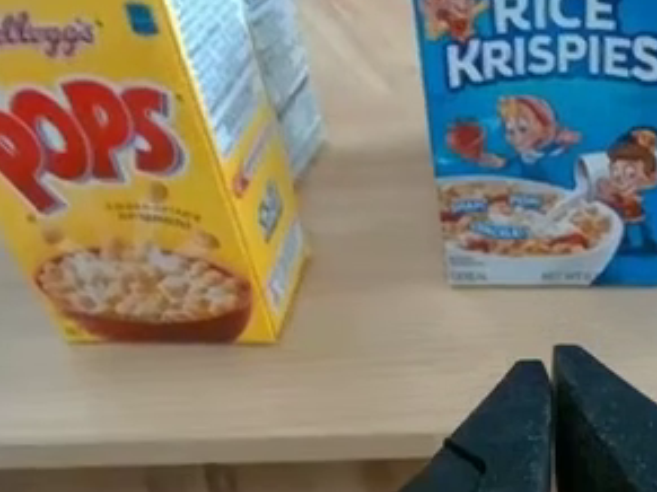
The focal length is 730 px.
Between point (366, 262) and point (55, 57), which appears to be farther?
point (366, 262)

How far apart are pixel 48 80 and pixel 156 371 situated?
9.1 centimetres

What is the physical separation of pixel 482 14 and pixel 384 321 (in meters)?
0.106

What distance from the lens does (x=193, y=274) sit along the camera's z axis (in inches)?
8.86

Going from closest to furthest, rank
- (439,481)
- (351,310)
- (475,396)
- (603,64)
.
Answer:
(439,481)
(603,64)
(475,396)
(351,310)

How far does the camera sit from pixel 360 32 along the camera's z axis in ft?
1.725

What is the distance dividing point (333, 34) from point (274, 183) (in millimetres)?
321

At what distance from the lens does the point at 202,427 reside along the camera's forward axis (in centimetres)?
21.7

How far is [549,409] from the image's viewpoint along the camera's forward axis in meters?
0.079

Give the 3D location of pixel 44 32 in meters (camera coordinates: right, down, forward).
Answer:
(-0.064, -0.049, 0.185)

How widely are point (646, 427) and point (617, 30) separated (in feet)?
0.400

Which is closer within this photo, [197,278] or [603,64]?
[603,64]

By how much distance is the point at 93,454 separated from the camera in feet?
0.734

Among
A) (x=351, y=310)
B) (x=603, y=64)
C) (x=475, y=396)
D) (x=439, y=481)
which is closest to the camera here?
(x=439, y=481)

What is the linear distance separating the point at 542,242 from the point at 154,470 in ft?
0.486

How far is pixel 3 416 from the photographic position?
233mm

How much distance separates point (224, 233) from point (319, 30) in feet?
1.171

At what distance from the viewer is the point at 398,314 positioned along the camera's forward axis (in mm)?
242

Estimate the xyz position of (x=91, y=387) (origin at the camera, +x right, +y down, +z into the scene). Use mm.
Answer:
(-69, 42, 237)

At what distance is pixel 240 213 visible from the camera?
210 mm

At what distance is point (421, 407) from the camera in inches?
8.24

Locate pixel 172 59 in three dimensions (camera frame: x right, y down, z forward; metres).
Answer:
(-0.035, -0.043, 0.183)

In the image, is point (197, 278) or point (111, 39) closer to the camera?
point (111, 39)
